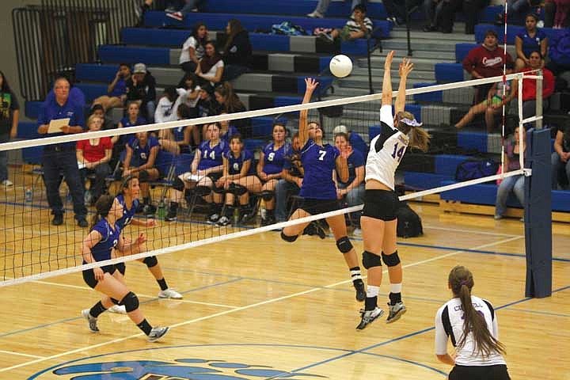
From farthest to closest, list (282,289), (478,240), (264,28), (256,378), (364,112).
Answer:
(264,28)
(364,112)
(478,240)
(282,289)
(256,378)

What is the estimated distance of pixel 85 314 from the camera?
417 inches

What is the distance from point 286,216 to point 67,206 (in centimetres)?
415

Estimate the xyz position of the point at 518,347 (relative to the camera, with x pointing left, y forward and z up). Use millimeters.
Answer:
(-2108, 9758, -1416)

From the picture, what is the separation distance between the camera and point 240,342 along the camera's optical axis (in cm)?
1002

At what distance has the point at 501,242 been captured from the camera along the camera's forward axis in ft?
48.0

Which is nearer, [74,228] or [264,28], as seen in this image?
[74,228]

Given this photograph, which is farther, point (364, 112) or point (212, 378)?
point (364, 112)

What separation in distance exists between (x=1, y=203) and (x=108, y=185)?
197 centimetres

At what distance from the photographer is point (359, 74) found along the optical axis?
19.8m

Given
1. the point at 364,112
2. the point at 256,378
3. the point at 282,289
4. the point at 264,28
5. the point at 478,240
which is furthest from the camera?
the point at 264,28

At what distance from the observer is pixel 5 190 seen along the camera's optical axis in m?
19.1

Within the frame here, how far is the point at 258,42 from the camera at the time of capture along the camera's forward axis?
21.3m

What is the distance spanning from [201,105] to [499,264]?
24.2 feet

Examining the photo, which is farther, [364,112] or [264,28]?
[264,28]

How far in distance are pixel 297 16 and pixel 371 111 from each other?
462 cm

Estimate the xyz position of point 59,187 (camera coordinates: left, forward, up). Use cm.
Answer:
(377, 1811, 5)

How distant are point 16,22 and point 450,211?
448 inches

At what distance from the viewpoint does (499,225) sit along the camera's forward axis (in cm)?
1584

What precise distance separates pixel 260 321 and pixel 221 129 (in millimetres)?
6140

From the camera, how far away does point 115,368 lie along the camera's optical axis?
9.23 metres

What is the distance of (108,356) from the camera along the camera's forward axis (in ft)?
31.6

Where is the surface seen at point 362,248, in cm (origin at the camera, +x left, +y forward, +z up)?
(-102, 1436, -77)
